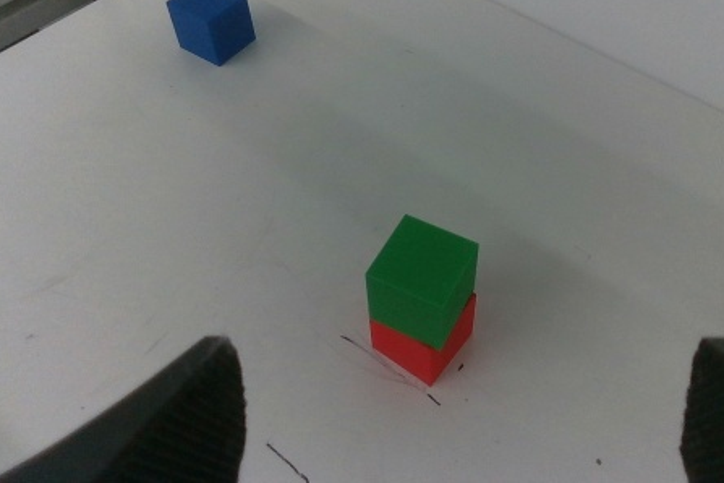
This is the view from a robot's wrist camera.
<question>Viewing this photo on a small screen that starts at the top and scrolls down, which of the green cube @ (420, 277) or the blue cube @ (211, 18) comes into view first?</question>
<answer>The blue cube</answer>
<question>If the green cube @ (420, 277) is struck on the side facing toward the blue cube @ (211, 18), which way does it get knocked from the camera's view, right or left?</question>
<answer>Right</answer>
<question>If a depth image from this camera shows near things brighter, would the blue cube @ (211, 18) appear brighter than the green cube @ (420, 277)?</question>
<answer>No</answer>
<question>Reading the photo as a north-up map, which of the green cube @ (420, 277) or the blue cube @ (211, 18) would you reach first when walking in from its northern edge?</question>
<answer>The blue cube</answer>
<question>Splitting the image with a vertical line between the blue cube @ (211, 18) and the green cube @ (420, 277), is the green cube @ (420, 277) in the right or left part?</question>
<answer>Right</answer>
